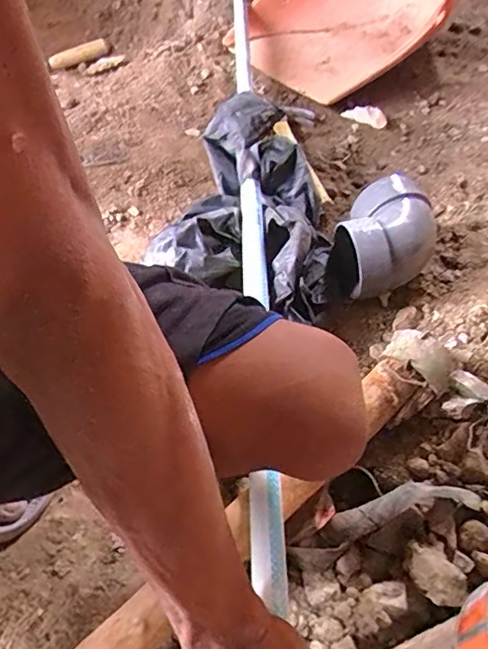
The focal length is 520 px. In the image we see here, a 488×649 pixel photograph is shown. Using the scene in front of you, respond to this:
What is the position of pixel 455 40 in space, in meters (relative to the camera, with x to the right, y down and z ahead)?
(0.429, -0.578, 1.058)

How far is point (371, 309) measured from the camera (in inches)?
25.78

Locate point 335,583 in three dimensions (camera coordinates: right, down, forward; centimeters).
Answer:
(8.0, 22.7, 45.6)

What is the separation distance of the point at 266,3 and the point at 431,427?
3.735ft

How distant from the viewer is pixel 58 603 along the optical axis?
44.4cm

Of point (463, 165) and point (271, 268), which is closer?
point (271, 268)

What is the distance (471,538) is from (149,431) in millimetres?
361

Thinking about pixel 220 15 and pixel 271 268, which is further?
pixel 220 15

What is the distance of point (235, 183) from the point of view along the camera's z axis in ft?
2.338

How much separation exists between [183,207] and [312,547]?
53.5 centimetres

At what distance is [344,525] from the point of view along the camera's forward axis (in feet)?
1.520

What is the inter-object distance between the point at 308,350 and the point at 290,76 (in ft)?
3.037

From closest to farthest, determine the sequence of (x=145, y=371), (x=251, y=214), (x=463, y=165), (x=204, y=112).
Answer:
(x=145, y=371) → (x=251, y=214) → (x=463, y=165) → (x=204, y=112)

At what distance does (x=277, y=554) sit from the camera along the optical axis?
0.386m

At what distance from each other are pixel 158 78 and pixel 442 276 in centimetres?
71.9

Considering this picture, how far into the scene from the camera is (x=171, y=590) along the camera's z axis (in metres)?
0.277

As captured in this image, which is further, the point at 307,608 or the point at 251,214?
the point at 251,214

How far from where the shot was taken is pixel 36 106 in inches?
6.53

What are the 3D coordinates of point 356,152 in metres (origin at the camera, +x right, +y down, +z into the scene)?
(0.183, -0.280, 0.849)

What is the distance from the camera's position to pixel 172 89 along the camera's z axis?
1012 millimetres

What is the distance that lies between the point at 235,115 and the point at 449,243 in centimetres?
33.1

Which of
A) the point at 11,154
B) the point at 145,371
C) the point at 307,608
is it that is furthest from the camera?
the point at 307,608

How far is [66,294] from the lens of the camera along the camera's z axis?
0.187 m
